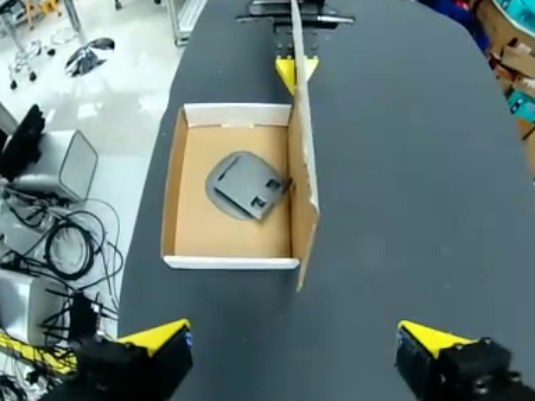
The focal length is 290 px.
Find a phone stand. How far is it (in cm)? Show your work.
Position in the image: (247, 184)
Edges: (224, 212), (264, 161)
Apparent size = sqrt((264 - 224)**2 + (212 - 161)**2) = 65 px
Actual size ~ 7.8 cm
Depth = focal length * actual size / apparent size = 290 * 7.8 / 65 = 34.8 cm
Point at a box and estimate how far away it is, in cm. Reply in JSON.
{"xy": [230, 262], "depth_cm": 29.1}
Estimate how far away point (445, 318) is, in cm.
33.3
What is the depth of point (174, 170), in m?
0.328
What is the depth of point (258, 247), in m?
0.333
